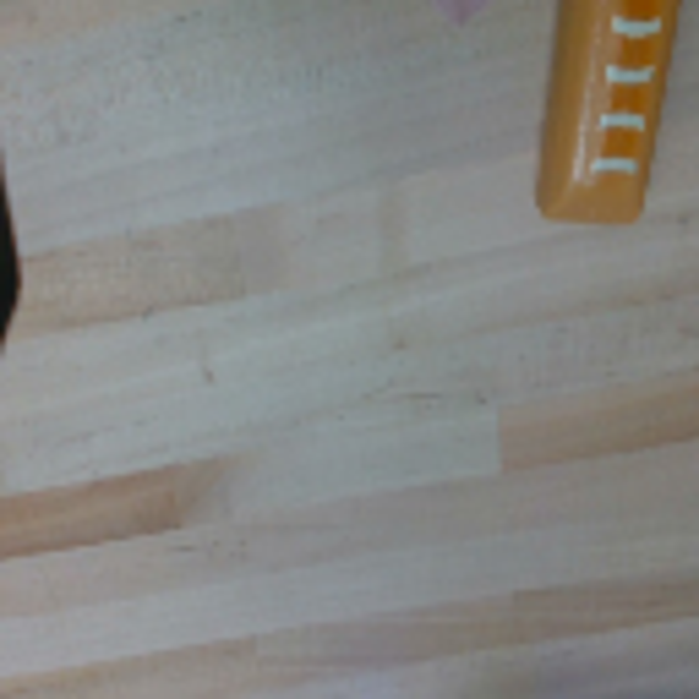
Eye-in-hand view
Operator: What's the depth to the surface at (597, 461)? [millimeters] Leave out the unit.
Robot: 395
Operator: Work out how far the surface at (155, 128) is from the camera's viewpoint. [millimeters] Leave out the unit.
Robot: 323
Operator: Which one is more in the foreground, the surface at (494, 275) or the surface at (232, 630)?
Robot: surface at (494, 275)
Operator: which one closer to camera, the surface at (182, 390) or the surface at (215, 128)?
Robot: surface at (215, 128)
Operator: How much distance separates the camera from the surface at (663, 434)? [millimeters] Leave out the unit.
Robot: 389
Operator: Give the 3D distance separating the surface at (182, 390) and the surface at (494, 275). [millimeters] Leave out the unit.
Robot: 176
